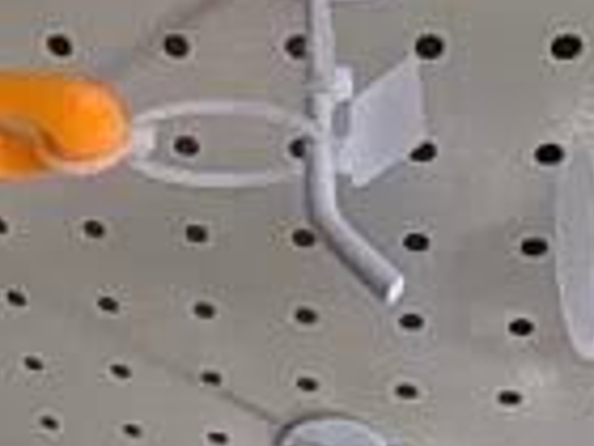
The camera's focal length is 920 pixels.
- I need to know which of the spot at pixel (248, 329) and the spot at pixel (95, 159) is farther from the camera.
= spot at pixel (248, 329)
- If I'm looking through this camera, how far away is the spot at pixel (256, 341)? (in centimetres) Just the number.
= 27.6
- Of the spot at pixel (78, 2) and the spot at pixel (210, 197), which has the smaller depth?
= spot at pixel (78, 2)
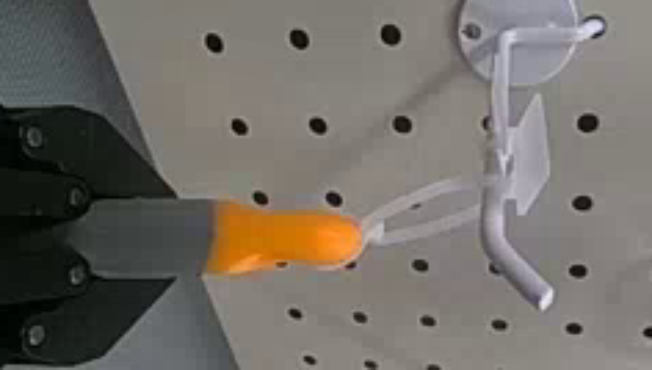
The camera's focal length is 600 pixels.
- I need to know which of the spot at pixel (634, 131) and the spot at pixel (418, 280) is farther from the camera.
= spot at pixel (418, 280)
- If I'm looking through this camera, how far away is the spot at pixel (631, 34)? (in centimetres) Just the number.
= 15.7
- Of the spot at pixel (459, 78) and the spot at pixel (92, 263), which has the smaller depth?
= spot at pixel (92, 263)
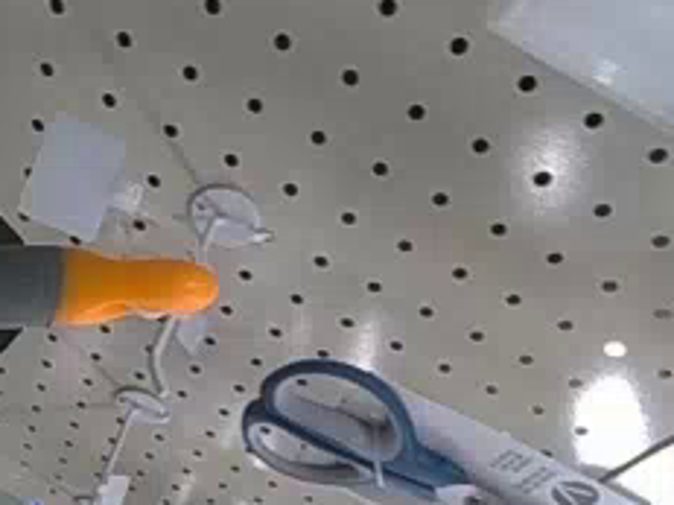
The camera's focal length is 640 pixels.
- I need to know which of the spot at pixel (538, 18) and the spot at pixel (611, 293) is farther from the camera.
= spot at pixel (611, 293)
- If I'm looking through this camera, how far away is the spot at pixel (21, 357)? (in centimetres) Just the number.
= 38.7
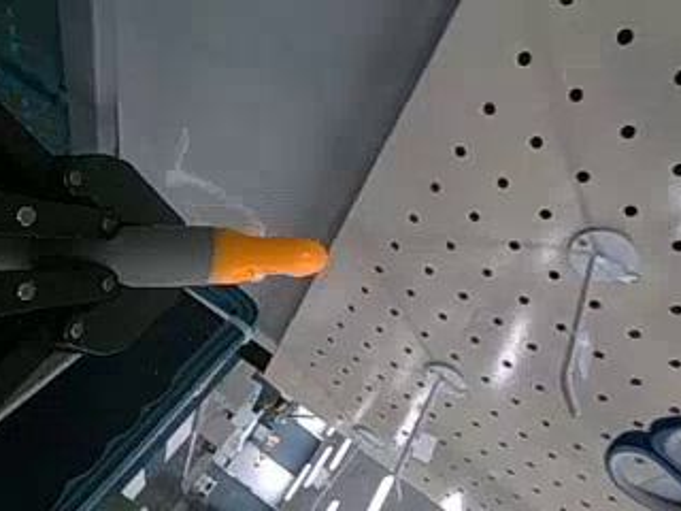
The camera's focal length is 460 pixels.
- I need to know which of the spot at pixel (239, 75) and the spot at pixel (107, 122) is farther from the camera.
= spot at pixel (239, 75)
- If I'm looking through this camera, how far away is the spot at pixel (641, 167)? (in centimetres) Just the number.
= 20.5
